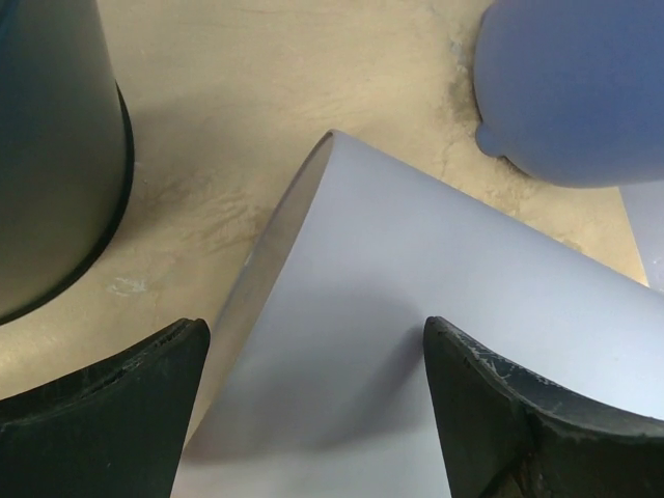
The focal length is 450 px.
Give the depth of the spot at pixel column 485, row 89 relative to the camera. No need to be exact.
Around 38 centimeters

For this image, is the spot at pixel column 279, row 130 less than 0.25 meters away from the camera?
No

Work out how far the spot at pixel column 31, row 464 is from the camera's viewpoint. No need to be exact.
Around 6 centimeters

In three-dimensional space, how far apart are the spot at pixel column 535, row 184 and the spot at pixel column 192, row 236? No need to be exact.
Around 33 centimeters

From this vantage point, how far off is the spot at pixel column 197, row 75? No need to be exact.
Around 32 centimeters

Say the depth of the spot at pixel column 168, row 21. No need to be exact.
Around 32 centimeters

